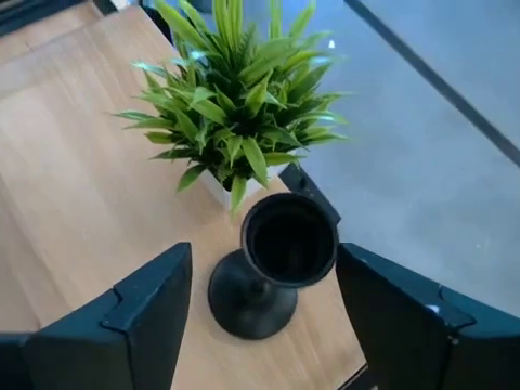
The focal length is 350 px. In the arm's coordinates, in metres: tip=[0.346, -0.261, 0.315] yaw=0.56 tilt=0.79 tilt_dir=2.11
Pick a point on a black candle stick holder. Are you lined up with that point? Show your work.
Black candle stick holder: pixel (282, 260)
Where the gripper would land if lowered straight down: (267, 267)
Offset right in the picture ≈ 0.006 m
Offset up in the picture ≈ 0.004 m
Picture right, in the arm's axes = (cos(yaw), sin(yaw)) = (cos(0.56), sin(0.56)) = (0.847, 0.531)
Picture up, in the arm's axes = (-sin(yaw), cos(yaw)) = (-0.531, 0.847)
Move = offset right · picture right + offset up · picture up = 0.006 · (0.847, 0.531) + 0.004 · (-0.531, 0.847) = (0.003, 0.007) m
New position = tip + move = (0.346, -0.261) + (0.003, 0.007) = (0.349, -0.254) m
Distance to move = √(0.003² + 0.007²) = 0.008 m
Lined up (within 0.02 m)? 0.008 < 0.02, so yes
